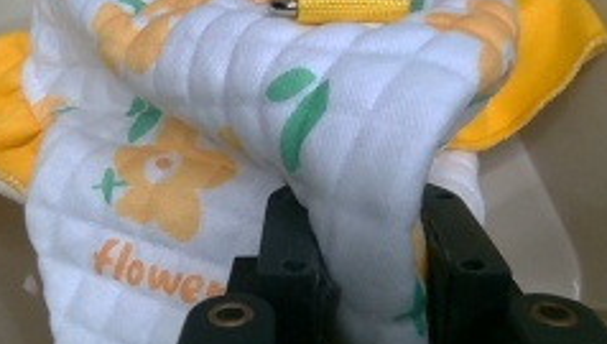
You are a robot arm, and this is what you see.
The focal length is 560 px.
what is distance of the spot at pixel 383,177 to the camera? 7.8 cm
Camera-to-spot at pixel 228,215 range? 12.0 cm
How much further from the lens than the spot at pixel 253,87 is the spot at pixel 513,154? 10.8 cm
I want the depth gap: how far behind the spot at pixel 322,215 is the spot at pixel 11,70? 8.3 cm
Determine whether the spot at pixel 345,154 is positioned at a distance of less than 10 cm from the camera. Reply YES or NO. YES
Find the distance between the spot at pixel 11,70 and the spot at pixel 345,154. 13.2 cm
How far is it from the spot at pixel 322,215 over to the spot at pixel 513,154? 13.9 cm
